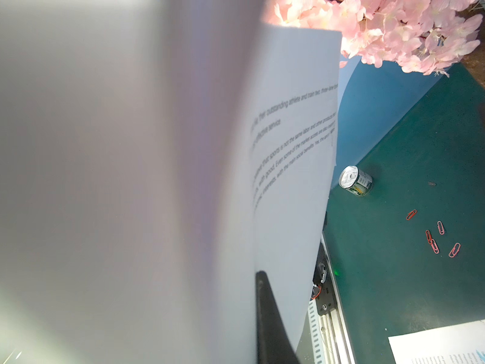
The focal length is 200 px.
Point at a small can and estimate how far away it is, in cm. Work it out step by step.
Position in the image: (356, 181)
Edge pixels: (350, 191), (361, 171)
Apparent span = sqrt((361 - 350)^2 + (191 - 171)^2) = 23 px
Physical span ≈ 6.6 cm
Distance = focal length * physical span / apparent span = 200 * 6.6 / 23 = 57.4 cm
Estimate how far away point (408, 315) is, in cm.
40.8
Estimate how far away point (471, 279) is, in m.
0.349
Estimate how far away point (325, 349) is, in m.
0.537
